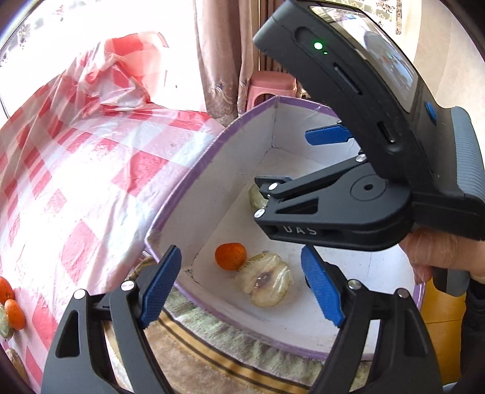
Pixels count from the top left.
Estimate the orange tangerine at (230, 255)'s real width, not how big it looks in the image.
1.5 inches wide.

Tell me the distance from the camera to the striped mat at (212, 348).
It's roughly 3.9 inches from the lens.

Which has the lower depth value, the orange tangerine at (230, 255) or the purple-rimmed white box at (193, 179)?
the purple-rimmed white box

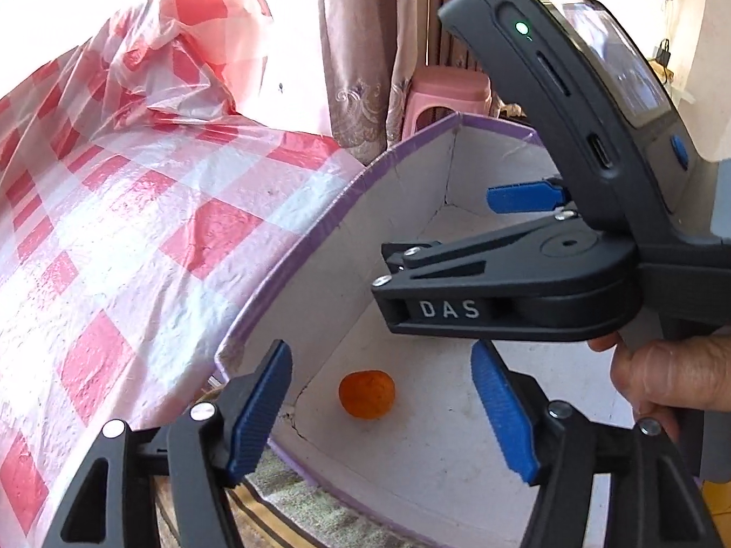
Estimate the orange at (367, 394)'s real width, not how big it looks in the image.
1.5 inches wide.

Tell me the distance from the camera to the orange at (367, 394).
It's roughly 8.2 inches from the lens.

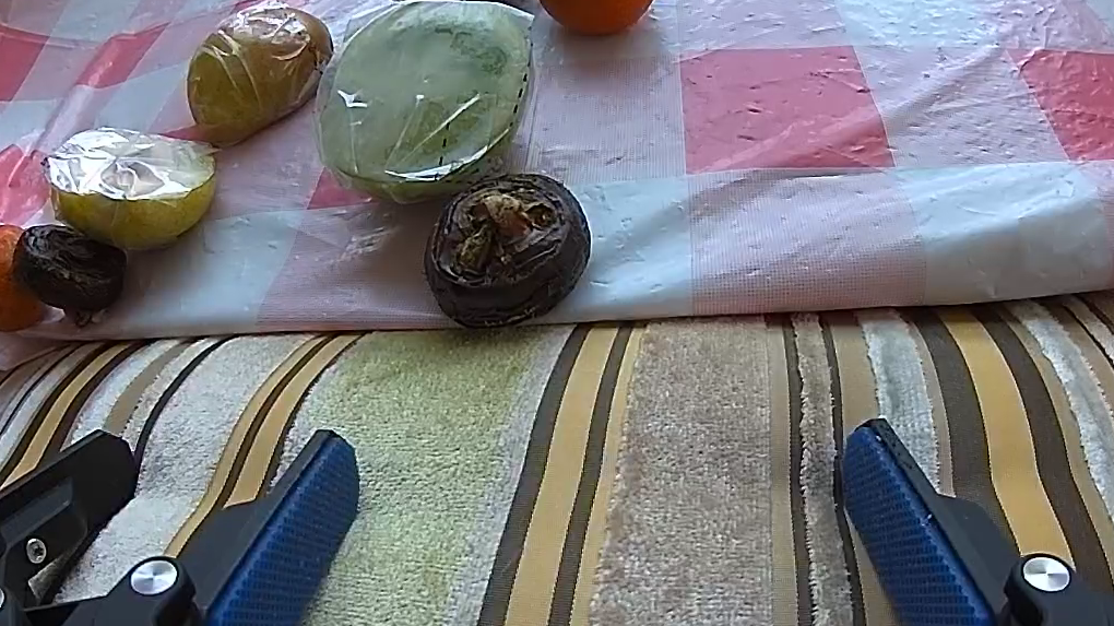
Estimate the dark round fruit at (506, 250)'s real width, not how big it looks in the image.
1.5 inches wide.

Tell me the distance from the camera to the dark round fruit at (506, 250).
It's roughly 5.7 inches from the lens.

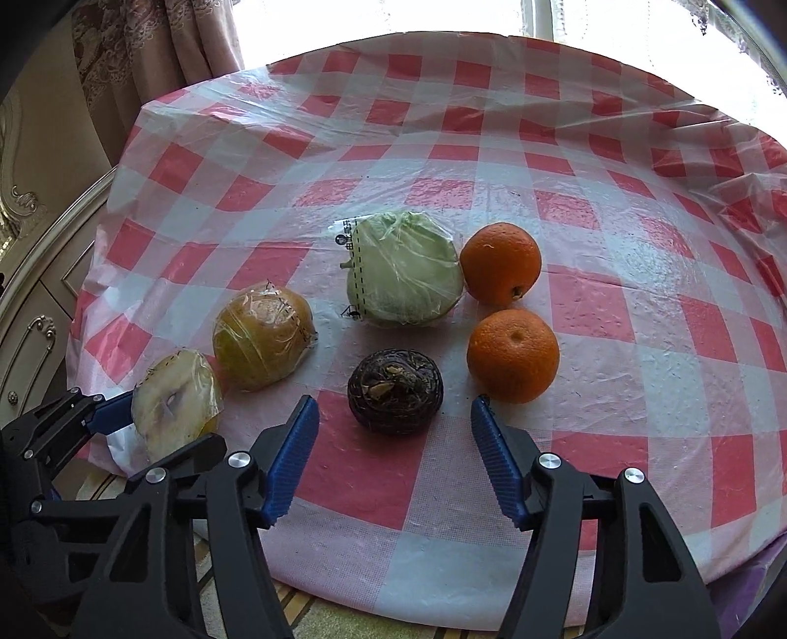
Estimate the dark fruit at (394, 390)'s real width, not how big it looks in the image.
1.6 inches wide.

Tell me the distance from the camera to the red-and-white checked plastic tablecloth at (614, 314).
It's roughly 5.9 inches from the lens.

